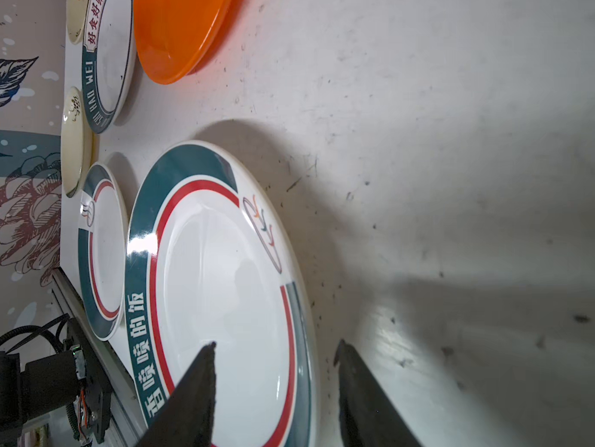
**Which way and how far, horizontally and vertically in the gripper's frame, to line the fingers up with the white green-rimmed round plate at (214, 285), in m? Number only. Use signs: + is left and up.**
[0.04, -0.05]

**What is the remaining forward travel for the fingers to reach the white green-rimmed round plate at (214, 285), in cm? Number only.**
8

